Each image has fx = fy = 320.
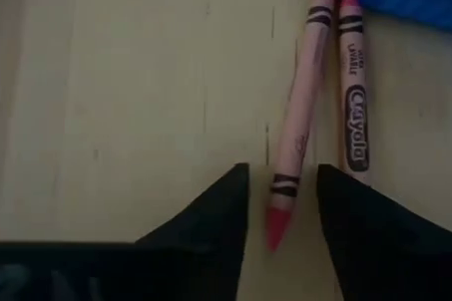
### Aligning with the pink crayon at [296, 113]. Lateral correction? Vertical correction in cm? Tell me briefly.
Shift 0.4 centimetres right and 2.1 centimetres up.

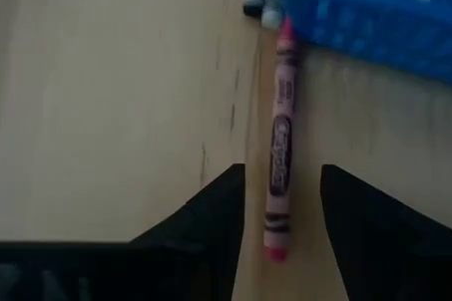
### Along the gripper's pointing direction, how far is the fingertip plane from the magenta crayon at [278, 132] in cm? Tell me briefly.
Around 1.4 centimetres to go.

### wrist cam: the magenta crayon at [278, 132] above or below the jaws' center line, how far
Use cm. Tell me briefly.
A correction of 1.2 centimetres up.

